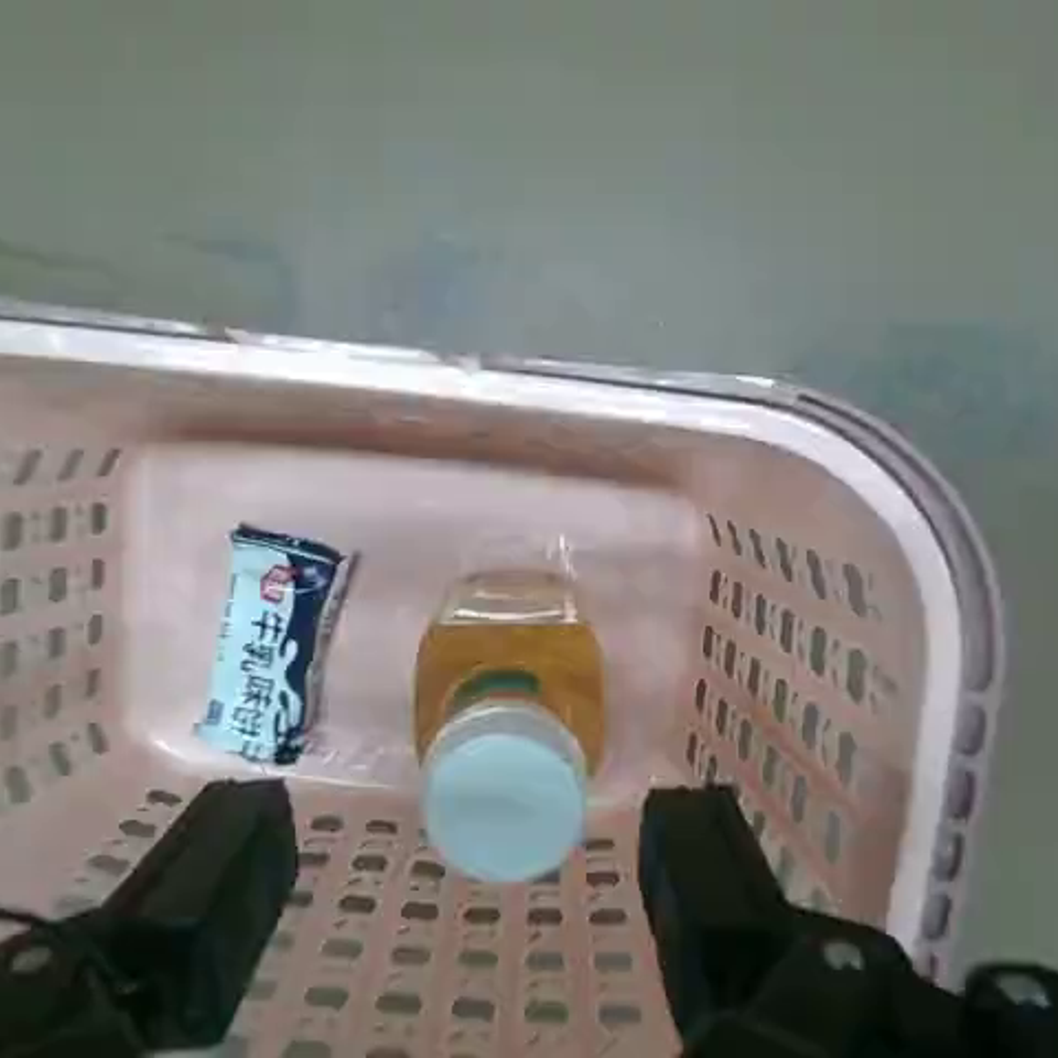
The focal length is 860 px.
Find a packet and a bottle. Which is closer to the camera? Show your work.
Packet: at (267, 671), depth ~ 33.4 cm
Bottle: at (503, 688), depth ~ 22.4 cm
Compare the depths: 22.4 < 33.4
Answer: bottle
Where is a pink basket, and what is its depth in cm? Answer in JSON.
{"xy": [907, 510], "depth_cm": 17.9}
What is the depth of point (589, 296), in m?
0.342
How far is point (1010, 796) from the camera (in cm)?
36.8
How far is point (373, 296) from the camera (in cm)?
34.2
